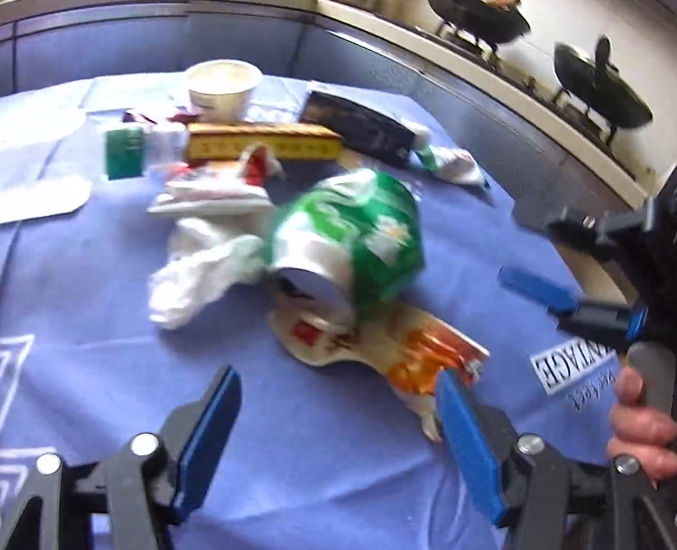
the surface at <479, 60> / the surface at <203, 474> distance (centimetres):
95.2
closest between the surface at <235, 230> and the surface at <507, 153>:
surface at <235, 230>
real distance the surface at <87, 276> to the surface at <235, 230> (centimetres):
9.6
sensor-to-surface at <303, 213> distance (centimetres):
19.1
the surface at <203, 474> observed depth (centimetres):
7.4
